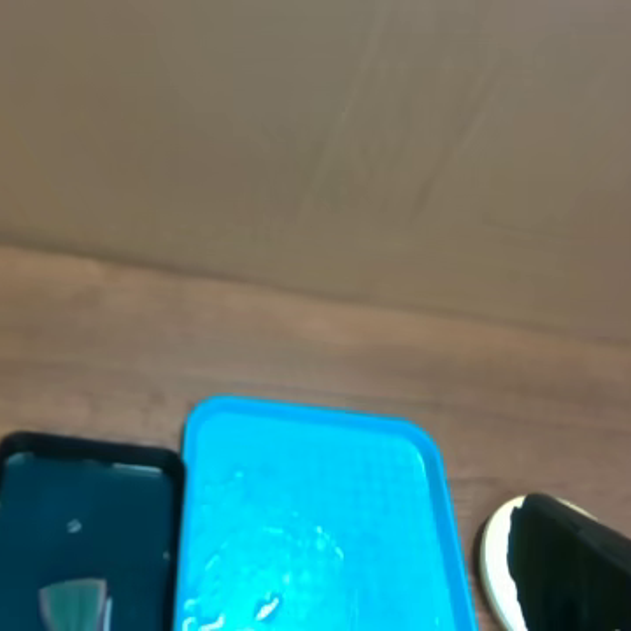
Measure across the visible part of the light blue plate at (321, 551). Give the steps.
Physical span ≈ 29.7 cm
Edge pixels: (184, 513), (453, 513)
Apparent span = 453 - 184 = 269 px
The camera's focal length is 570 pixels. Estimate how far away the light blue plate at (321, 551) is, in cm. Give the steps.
Depth = focal length * physical span / apparent span = 570 * 29.7 / 269 = 62.9 cm
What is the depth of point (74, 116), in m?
0.581
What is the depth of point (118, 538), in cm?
54.6
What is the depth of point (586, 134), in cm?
60.7
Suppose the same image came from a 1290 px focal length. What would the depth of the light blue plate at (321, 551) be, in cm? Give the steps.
Depth = focal length * physical span / apparent span = 1290 * 29.7 / 269 = 142.4 cm
